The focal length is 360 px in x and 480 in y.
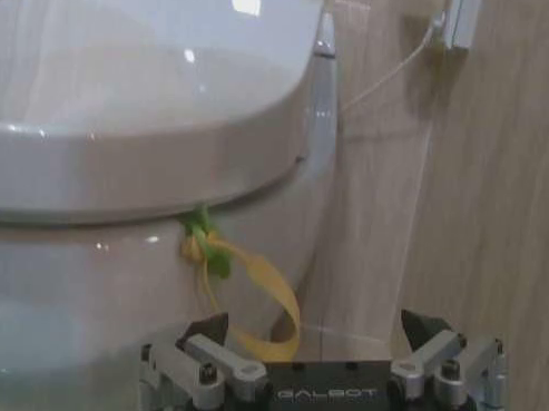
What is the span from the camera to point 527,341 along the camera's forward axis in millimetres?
392

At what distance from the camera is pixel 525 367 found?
388 millimetres

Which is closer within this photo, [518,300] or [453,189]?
[518,300]

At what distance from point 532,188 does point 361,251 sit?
1.396 feet

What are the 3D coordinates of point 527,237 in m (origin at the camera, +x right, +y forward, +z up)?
(0.313, 0.420, -0.030)

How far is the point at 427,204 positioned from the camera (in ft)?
2.562

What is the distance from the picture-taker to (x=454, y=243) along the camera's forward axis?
0.628 metres

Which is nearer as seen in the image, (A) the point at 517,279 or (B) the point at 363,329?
(A) the point at 517,279

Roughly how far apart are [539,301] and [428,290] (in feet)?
1.123

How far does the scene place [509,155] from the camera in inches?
19.12

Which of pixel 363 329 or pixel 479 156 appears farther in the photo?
pixel 363 329

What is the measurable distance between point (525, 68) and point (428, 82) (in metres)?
0.295

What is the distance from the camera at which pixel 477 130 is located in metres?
0.601

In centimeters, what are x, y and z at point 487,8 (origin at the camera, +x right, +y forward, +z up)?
(38.5, 62.3, 26.8)

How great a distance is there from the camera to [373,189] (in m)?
0.802

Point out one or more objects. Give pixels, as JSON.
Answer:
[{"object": "bowl", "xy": [43, 286]}, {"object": "lid", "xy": [133, 51]}, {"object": "green-yellow tag", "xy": [214, 255]}]

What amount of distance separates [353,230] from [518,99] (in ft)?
1.322

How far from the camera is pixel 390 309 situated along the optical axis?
0.820m
